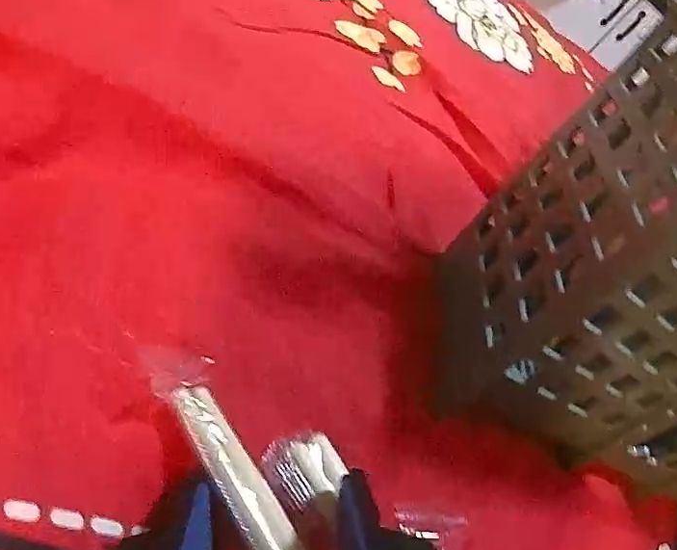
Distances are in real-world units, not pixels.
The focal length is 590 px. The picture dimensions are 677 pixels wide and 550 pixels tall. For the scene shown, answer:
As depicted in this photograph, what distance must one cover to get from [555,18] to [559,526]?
1709 mm

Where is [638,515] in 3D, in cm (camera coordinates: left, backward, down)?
(-11.7, -19.2, 8.6)

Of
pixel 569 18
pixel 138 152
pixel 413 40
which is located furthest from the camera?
pixel 569 18

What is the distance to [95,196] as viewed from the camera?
13.7 cm

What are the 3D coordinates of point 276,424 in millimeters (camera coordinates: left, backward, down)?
(14, -131, 34)

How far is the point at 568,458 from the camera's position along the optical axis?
0.604 feet

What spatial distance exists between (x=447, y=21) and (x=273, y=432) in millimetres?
305

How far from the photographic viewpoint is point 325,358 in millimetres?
149

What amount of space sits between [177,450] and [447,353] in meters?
0.091

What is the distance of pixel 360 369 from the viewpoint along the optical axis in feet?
0.506

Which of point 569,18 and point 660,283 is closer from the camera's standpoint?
point 660,283

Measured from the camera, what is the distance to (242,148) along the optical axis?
17.5 centimetres

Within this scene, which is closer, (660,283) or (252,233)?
(660,283)

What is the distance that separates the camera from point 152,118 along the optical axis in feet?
0.531

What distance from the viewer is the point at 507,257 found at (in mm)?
174

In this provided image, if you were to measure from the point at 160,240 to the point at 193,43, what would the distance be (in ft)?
0.305

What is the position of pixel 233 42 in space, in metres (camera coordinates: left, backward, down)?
(0.037, -0.211, -0.089)

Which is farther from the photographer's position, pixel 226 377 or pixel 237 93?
pixel 237 93

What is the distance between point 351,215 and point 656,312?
3.78 inches

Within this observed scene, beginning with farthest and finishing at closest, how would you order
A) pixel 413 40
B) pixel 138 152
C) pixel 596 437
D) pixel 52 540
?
pixel 413 40, pixel 596 437, pixel 138 152, pixel 52 540

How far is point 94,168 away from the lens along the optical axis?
14.2cm

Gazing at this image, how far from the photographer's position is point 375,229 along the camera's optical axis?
19.0 centimetres
